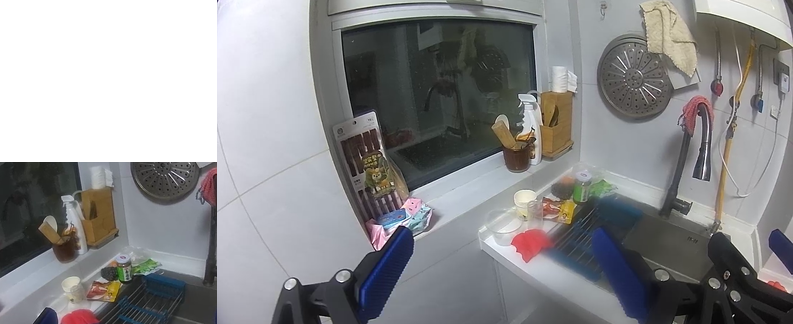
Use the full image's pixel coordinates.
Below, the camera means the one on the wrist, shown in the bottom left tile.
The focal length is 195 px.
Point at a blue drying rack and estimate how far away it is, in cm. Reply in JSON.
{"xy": [142, 312], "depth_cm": 75.5}
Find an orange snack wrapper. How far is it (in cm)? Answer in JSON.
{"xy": [104, 291], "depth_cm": 76.8}
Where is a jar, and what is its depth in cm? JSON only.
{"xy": [125, 269], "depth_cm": 77.1}
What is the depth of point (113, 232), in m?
0.913
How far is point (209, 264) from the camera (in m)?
0.700
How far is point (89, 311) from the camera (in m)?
0.656
